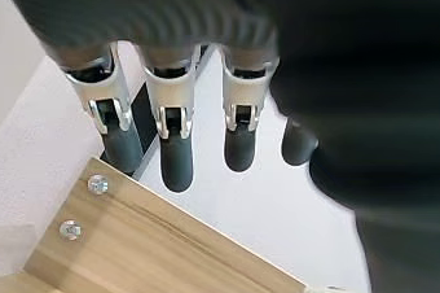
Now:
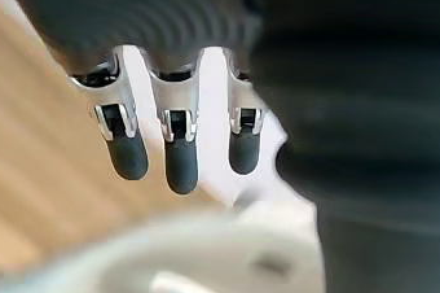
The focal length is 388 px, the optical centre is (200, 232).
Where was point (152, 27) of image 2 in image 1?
on the gripper
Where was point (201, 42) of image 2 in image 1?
on the gripper
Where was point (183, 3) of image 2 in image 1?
on the gripper
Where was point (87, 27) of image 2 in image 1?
on the gripper
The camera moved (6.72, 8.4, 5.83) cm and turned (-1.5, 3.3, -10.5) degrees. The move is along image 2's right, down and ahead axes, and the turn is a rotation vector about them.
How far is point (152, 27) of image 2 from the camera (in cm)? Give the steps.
Same point in image 1: it moves with the camera, so can't triangulate
Estimated depth ≈ 6.8 cm
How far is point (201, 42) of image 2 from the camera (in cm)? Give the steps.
Same point in image 1: it moves with the camera, so can't triangulate
Estimated depth ≈ 7.0 cm
